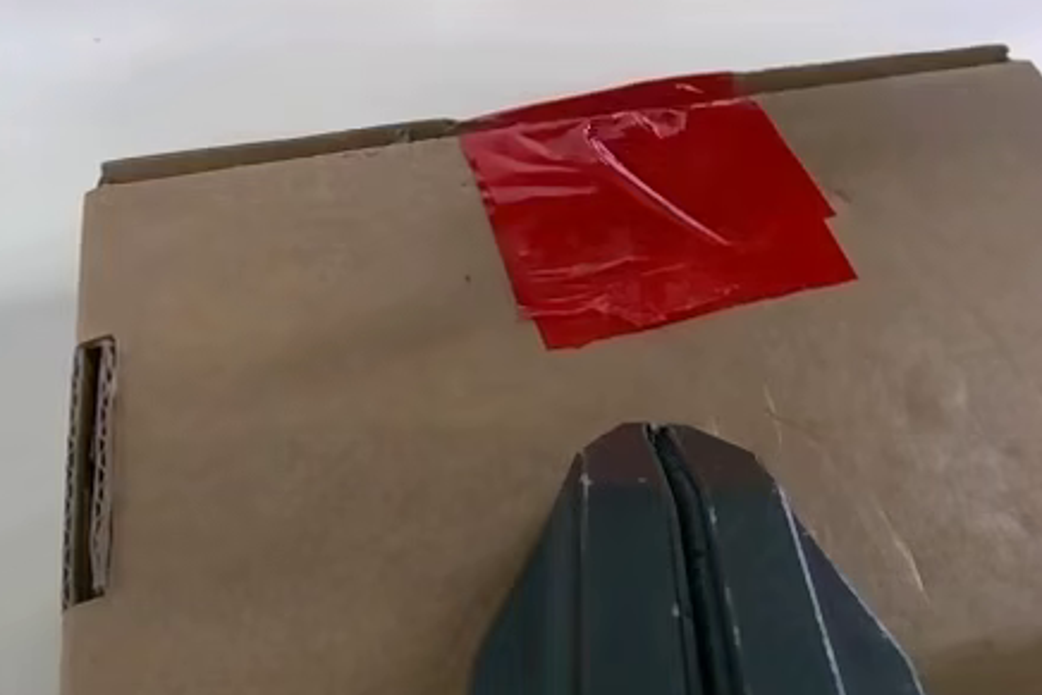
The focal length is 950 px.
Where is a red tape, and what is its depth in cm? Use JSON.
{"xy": [651, 204], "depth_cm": 12.9}
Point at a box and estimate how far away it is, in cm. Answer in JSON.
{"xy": [1038, 433], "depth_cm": 10.7}
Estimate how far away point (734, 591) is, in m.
0.065
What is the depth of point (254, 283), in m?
0.118
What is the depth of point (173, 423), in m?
0.105
